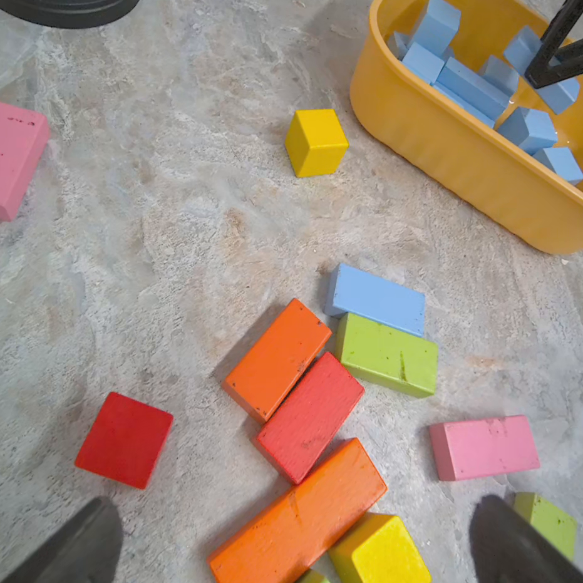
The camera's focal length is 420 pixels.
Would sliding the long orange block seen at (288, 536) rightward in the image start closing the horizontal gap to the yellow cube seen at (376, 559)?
Yes.
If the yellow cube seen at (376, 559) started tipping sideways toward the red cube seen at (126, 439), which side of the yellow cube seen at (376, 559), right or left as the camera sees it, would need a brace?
Left.
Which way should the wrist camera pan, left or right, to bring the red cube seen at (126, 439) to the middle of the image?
Left.
